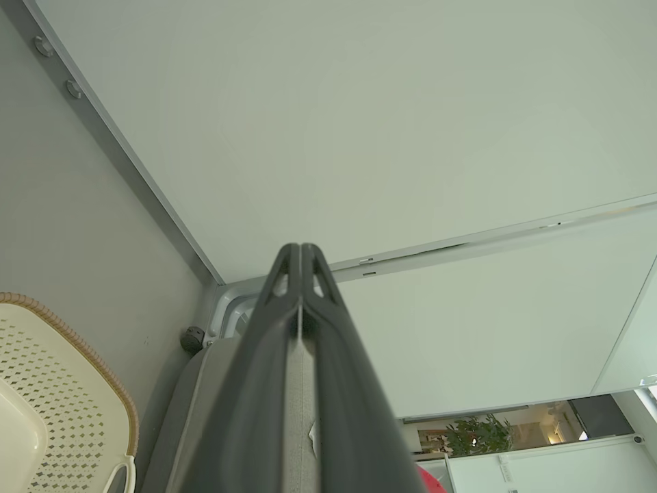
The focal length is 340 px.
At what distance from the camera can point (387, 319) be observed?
1070mm

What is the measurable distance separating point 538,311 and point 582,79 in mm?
683

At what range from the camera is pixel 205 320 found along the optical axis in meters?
0.933

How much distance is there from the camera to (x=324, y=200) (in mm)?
769

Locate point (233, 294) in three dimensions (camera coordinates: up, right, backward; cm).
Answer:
(-13.6, -26.8, -93.3)

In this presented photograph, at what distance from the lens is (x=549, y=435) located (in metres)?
4.163

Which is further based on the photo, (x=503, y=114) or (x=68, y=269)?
(x=503, y=114)

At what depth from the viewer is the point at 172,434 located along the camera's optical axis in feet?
1.963

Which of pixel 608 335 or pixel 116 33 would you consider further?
pixel 608 335

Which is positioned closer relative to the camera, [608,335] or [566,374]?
[608,335]

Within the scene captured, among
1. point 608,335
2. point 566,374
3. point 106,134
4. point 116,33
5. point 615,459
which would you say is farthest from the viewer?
point 615,459

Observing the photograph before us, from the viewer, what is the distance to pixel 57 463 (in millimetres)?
413

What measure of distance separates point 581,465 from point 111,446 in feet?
14.236

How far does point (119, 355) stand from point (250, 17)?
656mm

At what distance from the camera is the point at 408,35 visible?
0.558m

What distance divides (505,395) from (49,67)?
1.772 metres

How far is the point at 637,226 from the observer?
2.810 feet

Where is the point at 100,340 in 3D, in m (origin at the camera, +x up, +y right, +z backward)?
(-0.176, -0.419, -0.575)

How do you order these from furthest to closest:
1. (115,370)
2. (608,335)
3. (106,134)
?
(608,335) → (106,134) → (115,370)

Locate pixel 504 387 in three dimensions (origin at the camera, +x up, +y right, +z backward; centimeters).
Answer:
(-54.7, 67.6, -137.4)

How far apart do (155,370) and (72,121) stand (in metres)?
0.546

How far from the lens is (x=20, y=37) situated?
0.514 metres

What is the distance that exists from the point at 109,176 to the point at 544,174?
937mm
